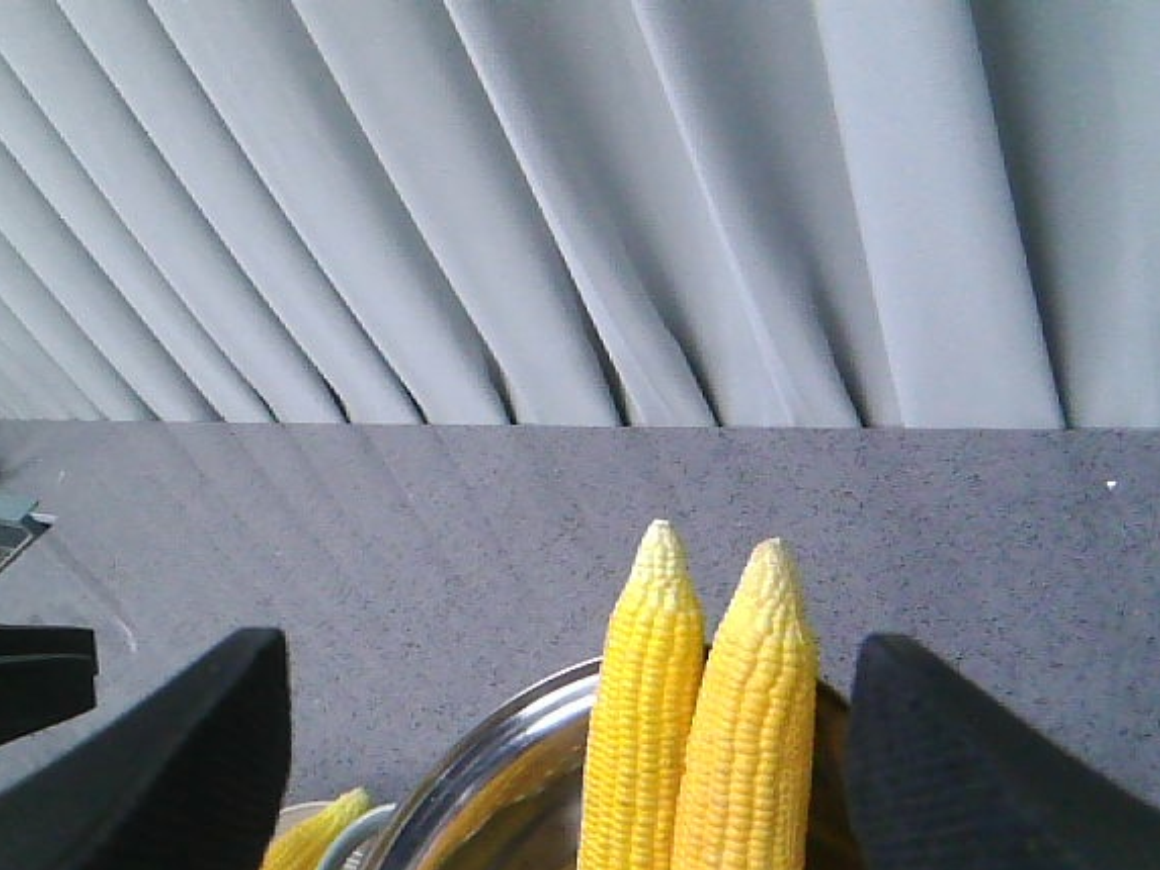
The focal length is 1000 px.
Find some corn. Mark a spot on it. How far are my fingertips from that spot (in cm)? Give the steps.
Where the fingertips would meet: pixel (575, 707), depth ≈ 12.0 cm
Corn: pixel (650, 668), depth ≈ 38.7 cm
Forward = object depth - fingertip depth = 38.7 - 12.0 = 26.7 cm
Right of the fingertips ≈ 2.9 cm
Down from the fingertips ≈ 5.2 cm
Straight-line distance = sqrt(forward^2 + right^2 + down^2) = sqrt(26.7^2 + 2.9^2 + 5.2^2) = 27.4 cm
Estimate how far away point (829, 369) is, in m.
0.689
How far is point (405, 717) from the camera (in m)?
0.682
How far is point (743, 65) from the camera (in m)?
0.572
